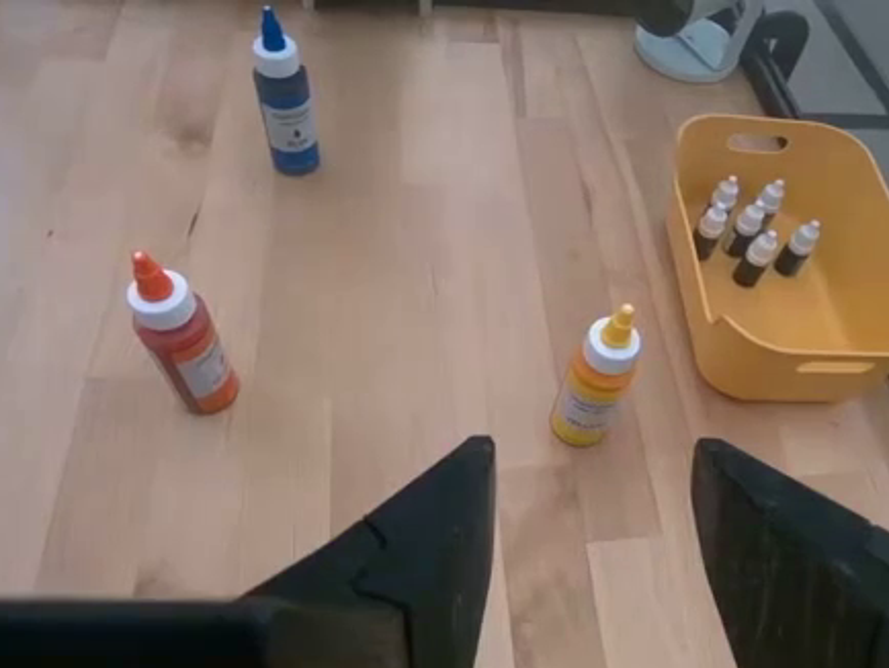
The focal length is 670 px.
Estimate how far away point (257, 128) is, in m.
0.52
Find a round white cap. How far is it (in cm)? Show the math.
Position in the image: (166, 314)
Endpoints: (134, 312), (191, 291)
Span in pixels = √((191 − 134)² + (312 − 291)²) = 61 px
Physical span ≈ 2.7 cm
Depth = focal length × physical span ÷ span in pixels = 670 × 2.7 ÷ 61 = 29.7 cm
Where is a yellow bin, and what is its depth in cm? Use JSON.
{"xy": [849, 330], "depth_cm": 47.5}
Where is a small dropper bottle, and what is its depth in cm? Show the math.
Position in the image: (803, 242)
Endpoints: (781, 274), (817, 222)
Span in pixels = √((817 − 781)² + (274 − 222)²) = 63 px
Physical span ≈ 4.5 cm
Depth = focal length × physical span ÷ span in pixels = 670 × 4.5 ÷ 63 = 47.9 cm
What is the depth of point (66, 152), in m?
0.48
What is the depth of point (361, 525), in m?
0.08
